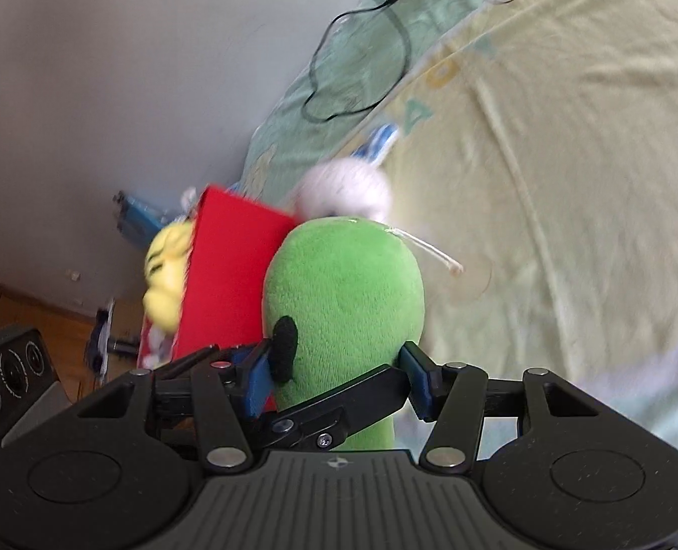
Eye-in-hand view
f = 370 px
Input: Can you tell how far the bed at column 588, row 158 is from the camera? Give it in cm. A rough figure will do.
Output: 16 cm
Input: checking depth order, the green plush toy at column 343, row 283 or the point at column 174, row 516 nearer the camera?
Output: The point at column 174, row 516
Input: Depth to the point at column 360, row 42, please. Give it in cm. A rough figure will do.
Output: 45 cm
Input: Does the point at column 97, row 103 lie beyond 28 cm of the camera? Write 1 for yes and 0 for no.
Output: 1
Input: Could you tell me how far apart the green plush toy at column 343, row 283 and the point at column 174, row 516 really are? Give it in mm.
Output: 99 mm
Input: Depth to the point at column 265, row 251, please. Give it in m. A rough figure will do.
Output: 0.34 m
